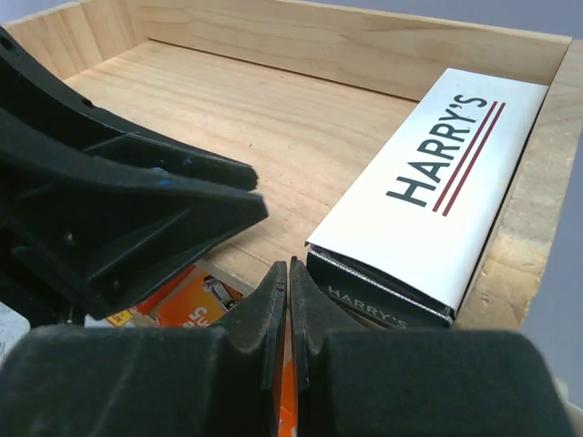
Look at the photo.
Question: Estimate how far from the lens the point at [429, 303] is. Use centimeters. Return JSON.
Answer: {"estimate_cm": 11.2}

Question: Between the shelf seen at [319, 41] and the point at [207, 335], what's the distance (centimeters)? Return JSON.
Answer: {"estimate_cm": 28.2}

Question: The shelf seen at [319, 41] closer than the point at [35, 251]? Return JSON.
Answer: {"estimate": false}

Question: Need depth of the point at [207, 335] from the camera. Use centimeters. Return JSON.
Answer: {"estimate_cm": 3.4}

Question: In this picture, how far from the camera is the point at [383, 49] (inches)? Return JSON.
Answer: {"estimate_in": 9.8}

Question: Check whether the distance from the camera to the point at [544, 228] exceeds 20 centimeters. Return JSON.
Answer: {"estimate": false}

